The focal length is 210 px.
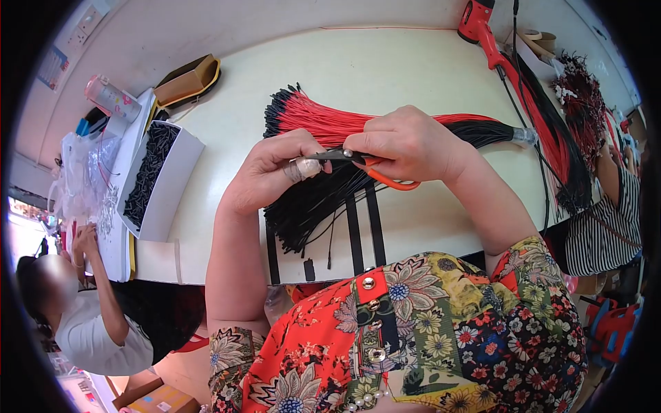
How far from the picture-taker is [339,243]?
1.012ft

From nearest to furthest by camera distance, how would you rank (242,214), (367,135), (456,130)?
1. (367,135)
2. (242,214)
3. (456,130)

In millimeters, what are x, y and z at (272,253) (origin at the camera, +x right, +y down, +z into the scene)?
(-95, 70, 315)

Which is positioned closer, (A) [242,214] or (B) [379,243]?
(A) [242,214]

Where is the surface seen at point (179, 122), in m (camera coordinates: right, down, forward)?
(-0.386, -0.214, 0.394)

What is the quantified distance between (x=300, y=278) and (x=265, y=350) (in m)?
0.125

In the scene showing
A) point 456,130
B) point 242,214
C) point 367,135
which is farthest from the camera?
point 456,130

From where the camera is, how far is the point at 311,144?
0.194 meters

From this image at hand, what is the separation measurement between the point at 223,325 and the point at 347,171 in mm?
291

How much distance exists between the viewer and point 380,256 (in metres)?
0.300

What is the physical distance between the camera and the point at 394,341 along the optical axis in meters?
0.154

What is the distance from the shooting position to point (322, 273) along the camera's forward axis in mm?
301

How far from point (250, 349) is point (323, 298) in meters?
0.120

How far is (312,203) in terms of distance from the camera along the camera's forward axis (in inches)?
11.98

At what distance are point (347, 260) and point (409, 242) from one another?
9.7 cm

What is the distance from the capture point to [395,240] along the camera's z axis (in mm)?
303

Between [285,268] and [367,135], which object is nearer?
[367,135]

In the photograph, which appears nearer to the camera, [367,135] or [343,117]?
[367,135]

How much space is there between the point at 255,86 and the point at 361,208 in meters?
0.345

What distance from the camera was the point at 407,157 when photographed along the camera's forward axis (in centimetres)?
17.4

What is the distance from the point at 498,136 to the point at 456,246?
22.4cm

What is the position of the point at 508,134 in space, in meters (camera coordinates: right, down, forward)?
(0.335, -0.141, 0.283)

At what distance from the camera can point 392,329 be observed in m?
0.164
